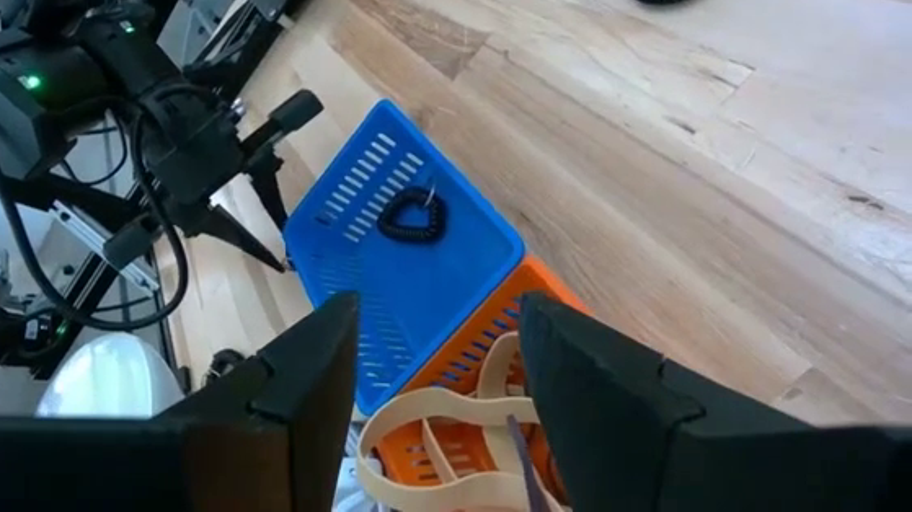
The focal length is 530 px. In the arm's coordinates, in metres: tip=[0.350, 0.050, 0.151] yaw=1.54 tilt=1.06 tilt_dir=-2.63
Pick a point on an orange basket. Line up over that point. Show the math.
Orange basket: pixel (449, 370)
Where the gripper would land: (690, 404)
Gap right in the image ≈ -0.087 m
Gap up in the image ≈ 0.018 m
Image right, in the arm's axes = (cos(yaw), sin(yaw)) = (cos(1.54), sin(1.54)) = (0.031, 1.000)
Image up, in the arm's axes = (-sin(yaw), cos(yaw)) = (-1.000, 0.031)
Move = gap right × image right + gap up × image up = -0.087 × (0.031, 1.000) + 0.018 × (-1.000, 0.031) = (-0.021, -0.086) m
New position = tip + move = (0.350, 0.050) + (-0.021, -0.086) = (0.329, -0.036) m
Distance to move = √((-0.021)² + (-0.086)²) = 0.089 m
Lined up before moving (within 0.02 m)? 0.089 ≥ 0.02, so no
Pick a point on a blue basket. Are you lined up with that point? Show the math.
Blue basket: pixel (425, 284)
Where the gripper would land: (690, 404)
Gap right in the image ≈ -0.132 m
Gap up in the image ≈ 0.084 m
Image right, in the arm's axes = (cos(yaw), sin(yaw)) = (cos(1.54), sin(1.54)) = (0.031, 1.000)
Image up, in the arm's axes = (-sin(yaw), cos(yaw)) = (-1.000, 0.031)
Move = gap right × image right + gap up × image up = -0.132 × (0.031, 1.000) + 0.084 × (-1.000, 0.031) = (-0.088, -0.129) m
New position = tip + move = (0.350, 0.050) + (-0.088, -0.129) = (0.262, -0.079) m
Distance to move = √((-0.088)² + (-0.129)²) = 0.156 m
Lined up (within 0.02 m)? 0.156 ≥ 0.02, so no
